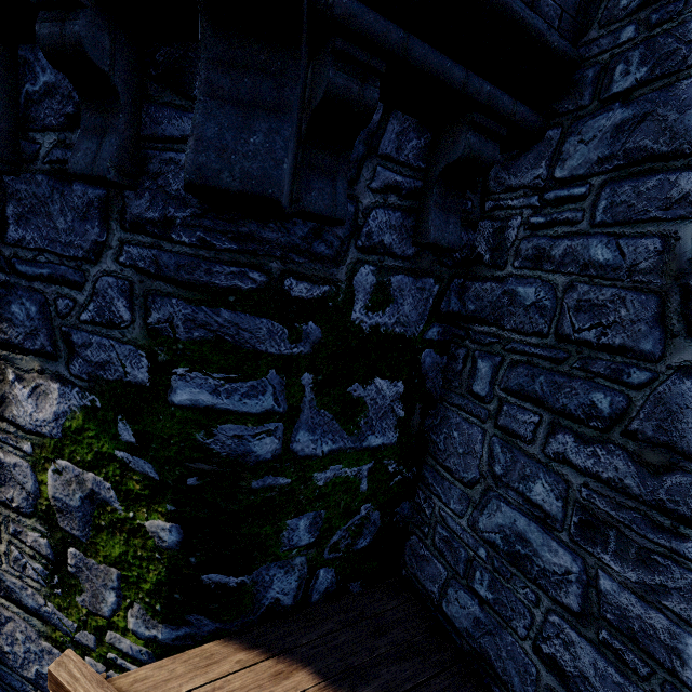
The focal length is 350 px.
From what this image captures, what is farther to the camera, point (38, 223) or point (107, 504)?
point (107, 504)

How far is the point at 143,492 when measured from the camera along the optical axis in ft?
8.46

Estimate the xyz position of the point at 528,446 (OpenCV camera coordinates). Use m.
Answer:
(1.30, 0.71, 2.47)

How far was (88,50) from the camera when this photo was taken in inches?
69.7

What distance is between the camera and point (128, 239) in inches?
89.8

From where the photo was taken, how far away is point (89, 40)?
177cm

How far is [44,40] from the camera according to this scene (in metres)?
1.79

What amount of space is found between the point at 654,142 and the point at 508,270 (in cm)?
104

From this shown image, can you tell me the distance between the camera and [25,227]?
253cm

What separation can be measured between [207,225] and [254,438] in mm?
1461

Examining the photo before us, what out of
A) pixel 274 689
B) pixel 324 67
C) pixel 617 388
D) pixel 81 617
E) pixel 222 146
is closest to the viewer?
pixel 222 146

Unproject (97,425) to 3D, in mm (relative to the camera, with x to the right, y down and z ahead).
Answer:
(-1874, 600, 2613)

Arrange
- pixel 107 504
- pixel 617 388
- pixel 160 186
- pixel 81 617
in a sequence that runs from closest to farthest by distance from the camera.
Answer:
pixel 617 388 < pixel 160 186 < pixel 107 504 < pixel 81 617

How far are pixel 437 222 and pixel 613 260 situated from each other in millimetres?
1111

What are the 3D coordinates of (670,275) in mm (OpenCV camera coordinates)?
(1719, -375, 1830)

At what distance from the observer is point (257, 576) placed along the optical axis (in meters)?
2.80

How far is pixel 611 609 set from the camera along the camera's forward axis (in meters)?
1.99

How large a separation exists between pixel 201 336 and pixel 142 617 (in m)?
2.41

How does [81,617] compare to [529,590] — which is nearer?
[529,590]

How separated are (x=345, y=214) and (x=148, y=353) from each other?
1.62 m

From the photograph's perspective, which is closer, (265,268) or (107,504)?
(265,268)

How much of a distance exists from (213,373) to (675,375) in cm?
266

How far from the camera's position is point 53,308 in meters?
2.57
